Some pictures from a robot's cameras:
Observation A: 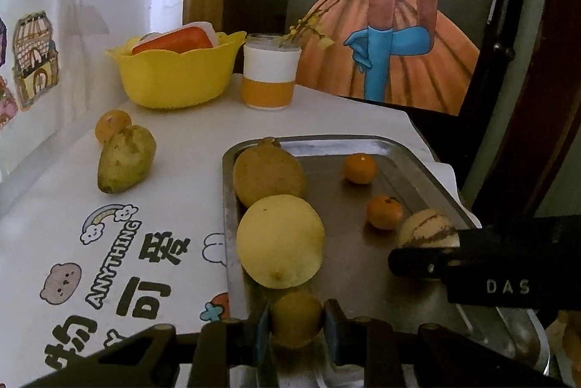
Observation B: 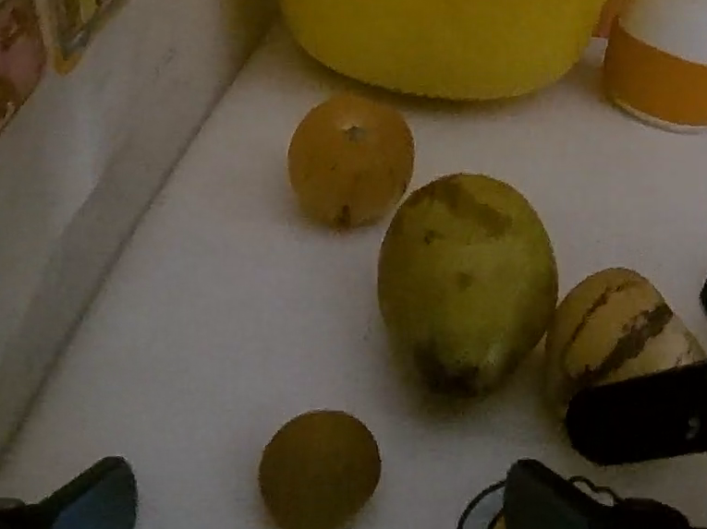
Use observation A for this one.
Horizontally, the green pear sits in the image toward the left.
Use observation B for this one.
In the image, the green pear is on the right.
